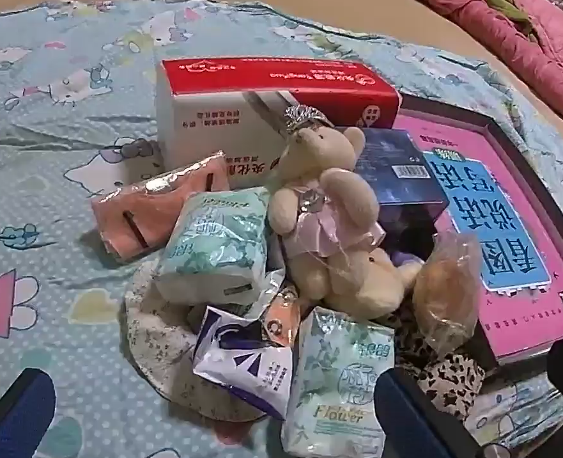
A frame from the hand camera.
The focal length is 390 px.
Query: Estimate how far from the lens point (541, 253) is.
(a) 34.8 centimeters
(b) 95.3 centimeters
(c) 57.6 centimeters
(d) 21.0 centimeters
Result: (a)
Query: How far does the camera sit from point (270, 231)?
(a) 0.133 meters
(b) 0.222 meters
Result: (b)
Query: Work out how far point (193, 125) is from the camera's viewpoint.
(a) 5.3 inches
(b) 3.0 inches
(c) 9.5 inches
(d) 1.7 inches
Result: (c)
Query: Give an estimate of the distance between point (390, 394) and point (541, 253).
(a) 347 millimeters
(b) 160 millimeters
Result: (a)
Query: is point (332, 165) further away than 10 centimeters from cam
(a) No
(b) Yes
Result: (b)
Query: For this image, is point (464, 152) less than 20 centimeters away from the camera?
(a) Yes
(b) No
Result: (b)
